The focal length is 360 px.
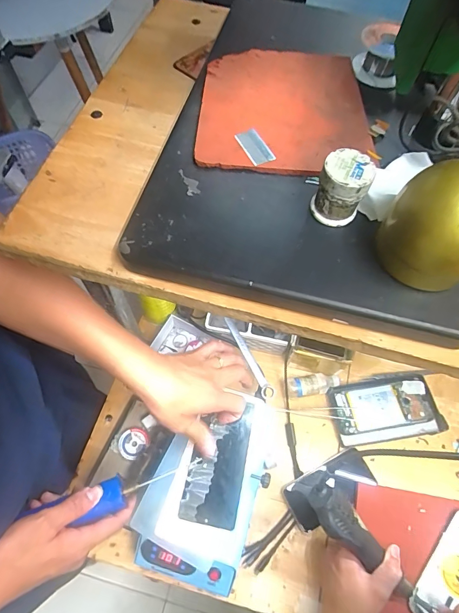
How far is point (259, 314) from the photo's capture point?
264mm

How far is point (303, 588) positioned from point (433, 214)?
537 mm

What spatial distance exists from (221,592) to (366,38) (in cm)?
64.7

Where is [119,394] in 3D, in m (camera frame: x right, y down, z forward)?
(-0.191, 0.153, 0.630)

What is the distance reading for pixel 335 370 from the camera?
24.42 inches

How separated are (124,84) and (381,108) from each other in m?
0.25

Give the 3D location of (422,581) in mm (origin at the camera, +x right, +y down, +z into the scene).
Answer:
(264, 376, 493)

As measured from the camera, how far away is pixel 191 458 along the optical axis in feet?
1.50

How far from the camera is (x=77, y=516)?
389 millimetres

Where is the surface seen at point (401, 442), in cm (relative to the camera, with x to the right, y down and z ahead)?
(28.3, 22.4, 59.6)

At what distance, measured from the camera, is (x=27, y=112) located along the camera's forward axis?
1721 mm

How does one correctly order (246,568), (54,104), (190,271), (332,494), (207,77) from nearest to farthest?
(190,271)
(207,77)
(332,494)
(246,568)
(54,104)

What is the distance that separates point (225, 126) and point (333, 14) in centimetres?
21.9

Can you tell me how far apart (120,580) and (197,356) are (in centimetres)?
99.7

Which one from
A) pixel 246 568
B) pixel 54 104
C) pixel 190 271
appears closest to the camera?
pixel 190 271

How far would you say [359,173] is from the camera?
239 millimetres

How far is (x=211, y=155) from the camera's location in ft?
0.96

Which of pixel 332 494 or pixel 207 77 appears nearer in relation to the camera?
pixel 207 77

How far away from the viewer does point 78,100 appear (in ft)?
5.70

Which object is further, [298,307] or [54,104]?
[54,104]

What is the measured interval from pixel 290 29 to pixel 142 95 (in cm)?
22.1

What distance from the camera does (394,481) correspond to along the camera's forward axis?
0.57 meters

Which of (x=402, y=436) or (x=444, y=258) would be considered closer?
(x=444, y=258)
